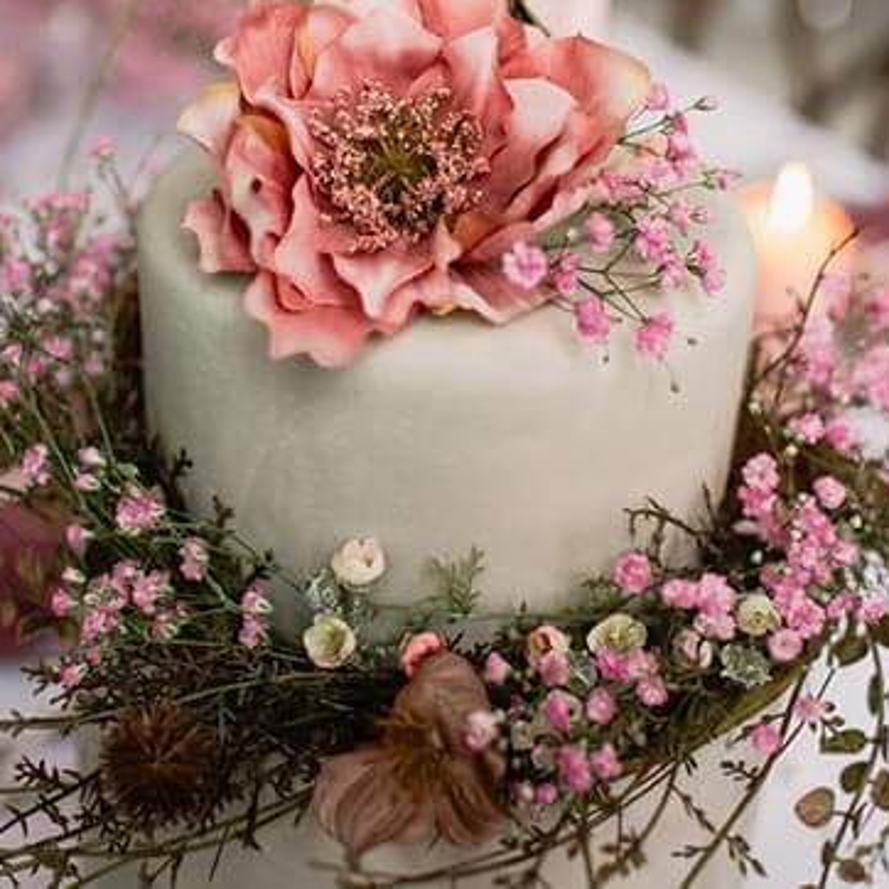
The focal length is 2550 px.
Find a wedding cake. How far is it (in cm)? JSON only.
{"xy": [438, 421], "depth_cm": 66.0}
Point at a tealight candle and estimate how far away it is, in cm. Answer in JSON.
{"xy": [791, 239], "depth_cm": 93.2}
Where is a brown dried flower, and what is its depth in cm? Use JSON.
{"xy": [416, 769], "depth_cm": 64.8}
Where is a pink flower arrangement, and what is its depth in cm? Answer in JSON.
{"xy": [401, 143], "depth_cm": 66.2}
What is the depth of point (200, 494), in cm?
70.6
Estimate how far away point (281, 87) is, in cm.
67.8
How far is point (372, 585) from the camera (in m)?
0.682
